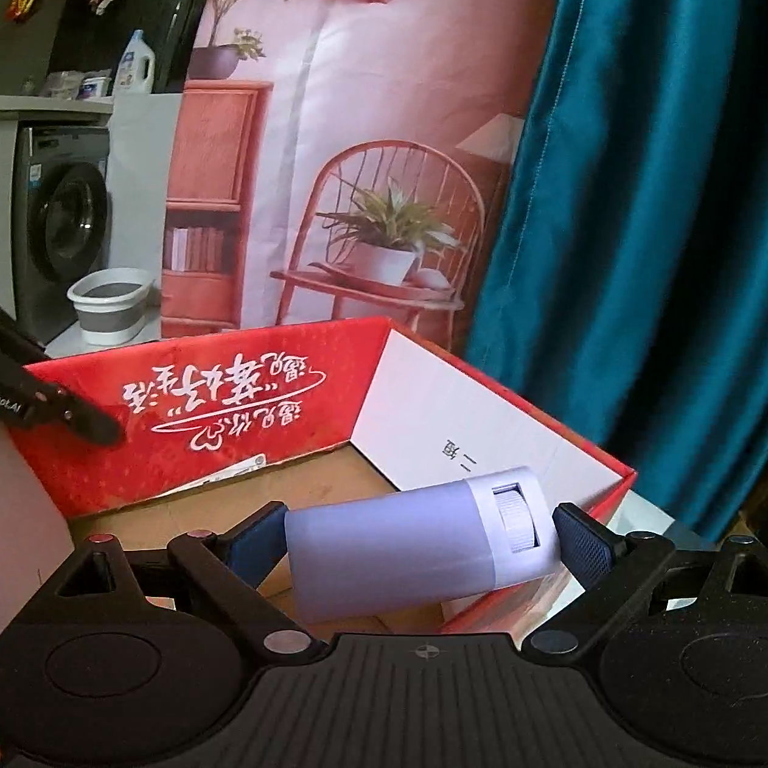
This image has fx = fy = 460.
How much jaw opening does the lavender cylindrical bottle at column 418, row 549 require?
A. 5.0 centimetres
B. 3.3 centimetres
B.

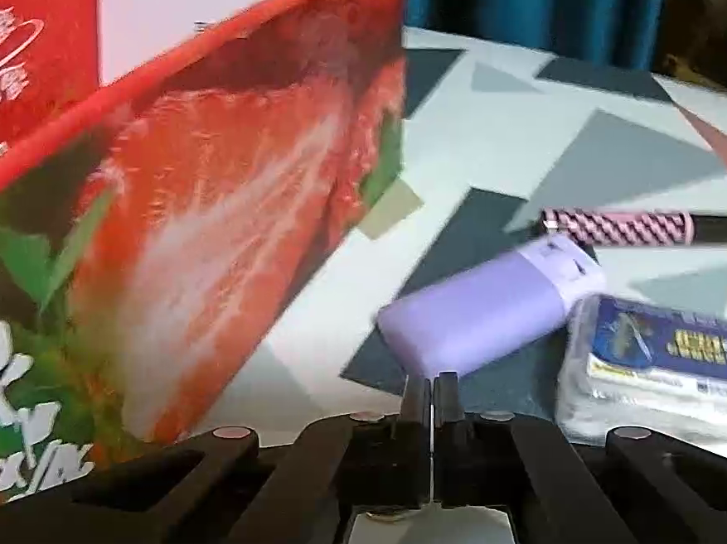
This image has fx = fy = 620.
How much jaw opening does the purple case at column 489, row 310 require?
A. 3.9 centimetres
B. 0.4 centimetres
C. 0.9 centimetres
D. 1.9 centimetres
A.

